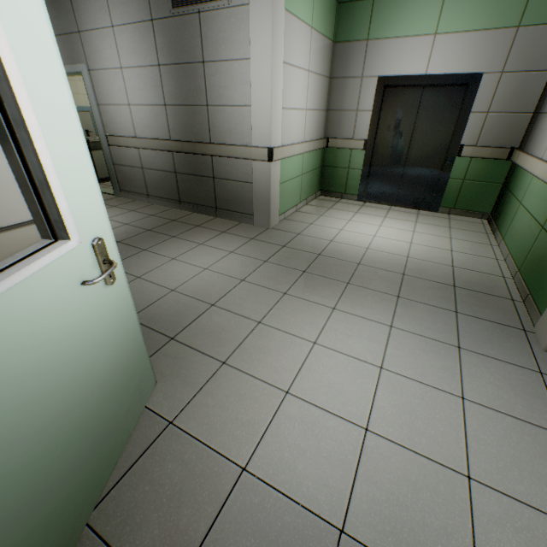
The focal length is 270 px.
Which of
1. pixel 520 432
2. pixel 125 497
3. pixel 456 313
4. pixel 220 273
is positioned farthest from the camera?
pixel 220 273

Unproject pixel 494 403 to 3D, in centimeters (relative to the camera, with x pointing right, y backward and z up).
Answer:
(138, -171, -82)

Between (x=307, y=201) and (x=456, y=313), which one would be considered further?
(x=307, y=201)

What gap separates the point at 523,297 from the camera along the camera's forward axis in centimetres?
267

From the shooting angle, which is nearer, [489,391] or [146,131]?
[489,391]

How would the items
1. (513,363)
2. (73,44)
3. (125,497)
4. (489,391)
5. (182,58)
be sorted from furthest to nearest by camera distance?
(73,44)
(182,58)
(513,363)
(489,391)
(125,497)

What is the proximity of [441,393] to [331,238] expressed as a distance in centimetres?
256

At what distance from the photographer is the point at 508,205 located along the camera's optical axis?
153 inches

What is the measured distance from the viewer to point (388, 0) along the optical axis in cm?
418

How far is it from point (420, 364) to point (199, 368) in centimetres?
158

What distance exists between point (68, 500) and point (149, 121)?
4.91 meters

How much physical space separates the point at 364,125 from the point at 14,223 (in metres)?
5.42

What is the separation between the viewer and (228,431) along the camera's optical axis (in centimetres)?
154

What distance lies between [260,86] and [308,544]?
4109 millimetres

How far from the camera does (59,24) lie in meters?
4.44

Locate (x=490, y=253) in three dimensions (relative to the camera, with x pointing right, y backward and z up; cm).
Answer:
(286, -361, 27)

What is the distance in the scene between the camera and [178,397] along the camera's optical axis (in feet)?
5.63

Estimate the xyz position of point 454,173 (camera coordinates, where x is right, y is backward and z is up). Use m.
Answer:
(3.13, -4.74, 1.73)

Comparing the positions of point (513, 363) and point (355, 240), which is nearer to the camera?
point (513, 363)

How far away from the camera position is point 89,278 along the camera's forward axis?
3.65 feet

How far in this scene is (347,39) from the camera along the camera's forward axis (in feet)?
15.1

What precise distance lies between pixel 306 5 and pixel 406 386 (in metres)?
4.66

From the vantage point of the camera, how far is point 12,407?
2.66ft
